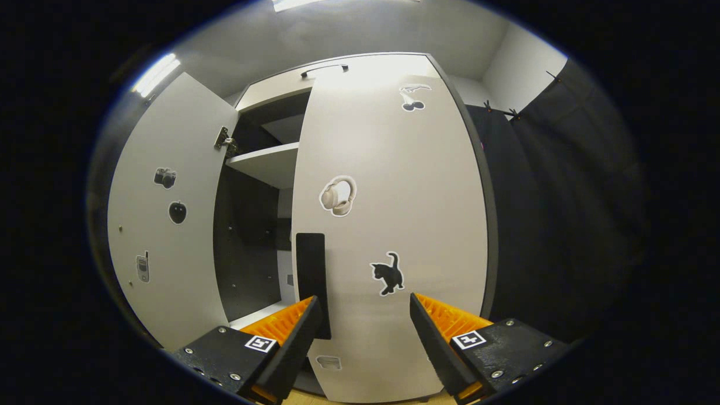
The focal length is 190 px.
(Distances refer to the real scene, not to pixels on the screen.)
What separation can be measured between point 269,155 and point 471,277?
1.397 feet

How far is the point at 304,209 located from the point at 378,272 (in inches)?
4.94

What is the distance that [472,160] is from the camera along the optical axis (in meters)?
0.219

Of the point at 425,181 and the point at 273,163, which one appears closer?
the point at 425,181

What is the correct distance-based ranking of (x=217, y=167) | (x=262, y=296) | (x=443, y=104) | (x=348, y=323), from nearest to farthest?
(x=348, y=323)
(x=443, y=104)
(x=217, y=167)
(x=262, y=296)

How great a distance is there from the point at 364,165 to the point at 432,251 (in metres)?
0.147

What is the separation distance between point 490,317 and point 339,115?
964 millimetres

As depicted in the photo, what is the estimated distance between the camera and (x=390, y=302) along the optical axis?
18.5cm

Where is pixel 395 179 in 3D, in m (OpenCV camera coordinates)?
(0.044, -0.032, 0.225)

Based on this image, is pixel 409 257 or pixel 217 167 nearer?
pixel 409 257

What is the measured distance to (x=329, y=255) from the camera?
209 mm

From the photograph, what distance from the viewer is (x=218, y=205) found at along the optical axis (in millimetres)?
333

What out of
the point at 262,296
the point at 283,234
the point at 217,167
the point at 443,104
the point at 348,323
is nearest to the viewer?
the point at 348,323

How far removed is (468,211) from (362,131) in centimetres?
19.1

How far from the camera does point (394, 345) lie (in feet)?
0.542

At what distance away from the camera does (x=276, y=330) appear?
8.1cm

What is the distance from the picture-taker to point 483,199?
20.8cm

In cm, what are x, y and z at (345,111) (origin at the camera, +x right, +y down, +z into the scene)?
(-2.4, -16.9, 26.9)

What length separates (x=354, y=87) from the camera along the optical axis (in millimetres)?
290

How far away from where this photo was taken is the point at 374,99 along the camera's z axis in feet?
0.887

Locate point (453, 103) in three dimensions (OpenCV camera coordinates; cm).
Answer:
(16.1, -19.9, 25.0)

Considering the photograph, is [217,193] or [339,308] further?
[217,193]

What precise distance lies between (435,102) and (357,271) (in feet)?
1.039
